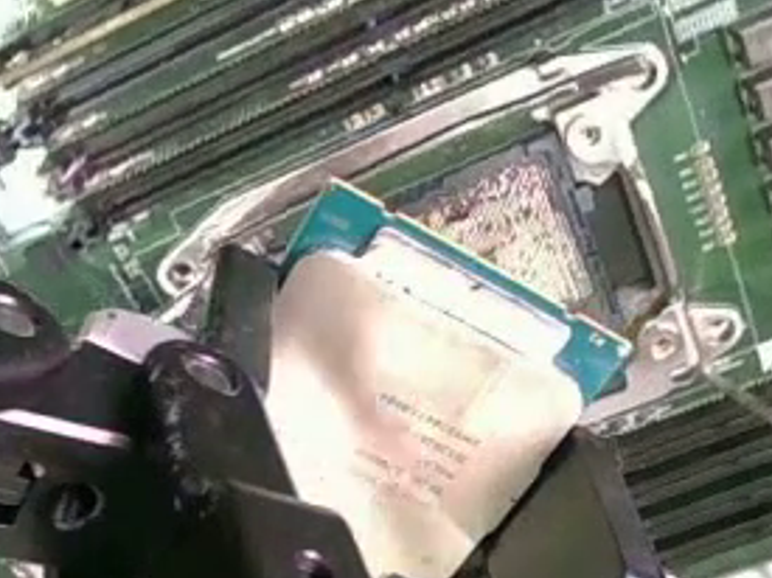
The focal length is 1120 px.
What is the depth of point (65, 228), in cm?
21.1
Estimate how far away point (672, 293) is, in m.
0.221
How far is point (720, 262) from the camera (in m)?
0.220
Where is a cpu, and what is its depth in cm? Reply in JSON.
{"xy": [425, 408], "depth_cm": 14.2}
